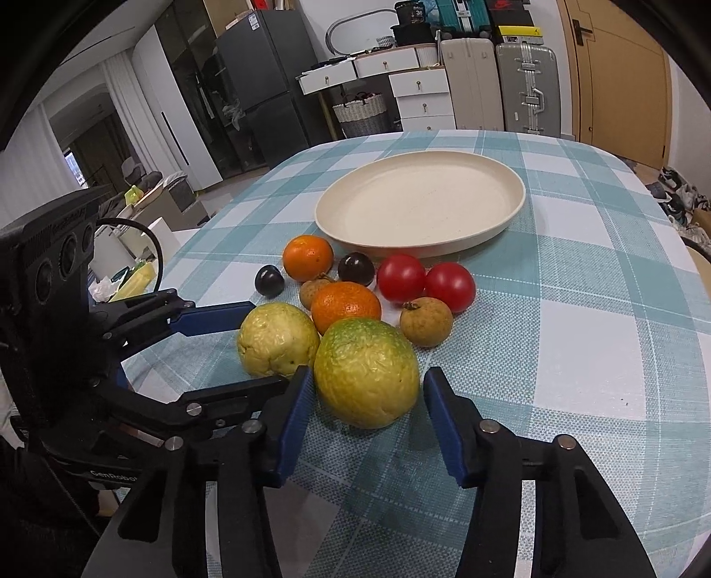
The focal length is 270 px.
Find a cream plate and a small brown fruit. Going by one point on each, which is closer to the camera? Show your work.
Cream plate: at (425, 203), depth ~ 24.7 cm
Small brown fruit: at (425, 318), depth ~ 13.5 cm
Compare the depths: 13.5 < 24.7
Closer to the camera: small brown fruit
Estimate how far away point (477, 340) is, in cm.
14.6
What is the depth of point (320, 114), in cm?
166.6
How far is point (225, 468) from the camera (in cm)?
5.8
